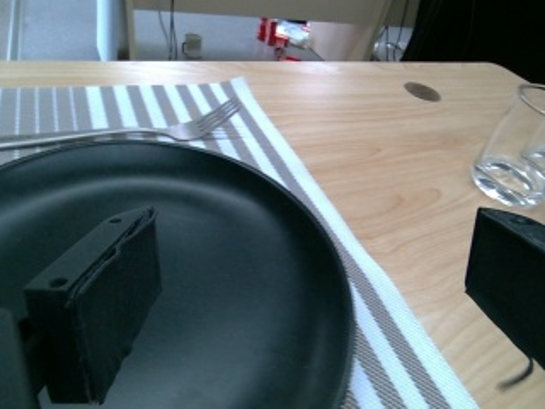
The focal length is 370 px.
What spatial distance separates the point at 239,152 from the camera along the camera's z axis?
0.30m

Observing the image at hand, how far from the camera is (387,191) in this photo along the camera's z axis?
0.30 metres

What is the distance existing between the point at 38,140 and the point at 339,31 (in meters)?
2.11

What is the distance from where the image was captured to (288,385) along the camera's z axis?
0.534 feet

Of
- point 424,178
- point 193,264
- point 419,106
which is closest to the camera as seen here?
point 193,264

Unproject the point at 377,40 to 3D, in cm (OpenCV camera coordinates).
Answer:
(54.5, -85.6, 190.5)

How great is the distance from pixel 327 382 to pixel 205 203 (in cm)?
13.0

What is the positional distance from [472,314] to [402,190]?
11.6 centimetres

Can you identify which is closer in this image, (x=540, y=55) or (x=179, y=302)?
(x=179, y=302)

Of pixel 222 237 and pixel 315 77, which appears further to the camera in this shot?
pixel 315 77

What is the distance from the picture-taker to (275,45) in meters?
2.27

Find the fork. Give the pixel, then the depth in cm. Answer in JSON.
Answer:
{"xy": [186, 132], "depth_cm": 30.5}

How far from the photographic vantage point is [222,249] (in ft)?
0.71

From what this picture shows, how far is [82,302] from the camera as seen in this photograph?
0.206ft

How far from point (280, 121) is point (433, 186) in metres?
0.15

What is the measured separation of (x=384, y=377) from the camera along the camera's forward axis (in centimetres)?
18.6

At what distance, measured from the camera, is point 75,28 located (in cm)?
193.7

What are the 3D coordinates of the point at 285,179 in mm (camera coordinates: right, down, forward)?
(10, -19, 287)
